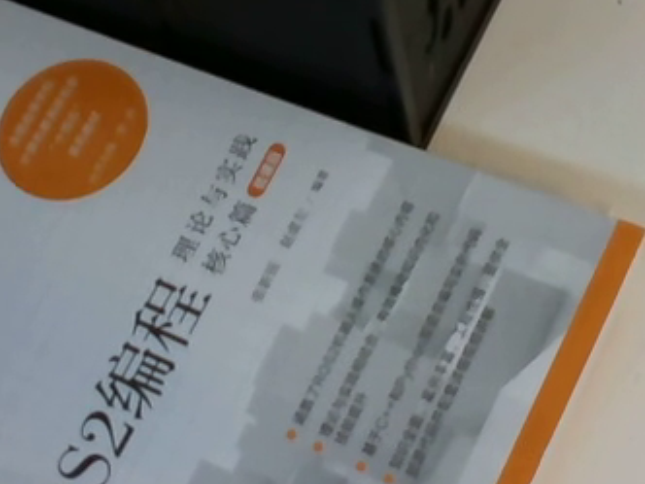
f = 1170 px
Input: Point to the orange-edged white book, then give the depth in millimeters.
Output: (191,409), 340 millimeters
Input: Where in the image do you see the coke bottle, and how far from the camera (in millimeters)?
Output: I can't find the coke bottle in this picture.
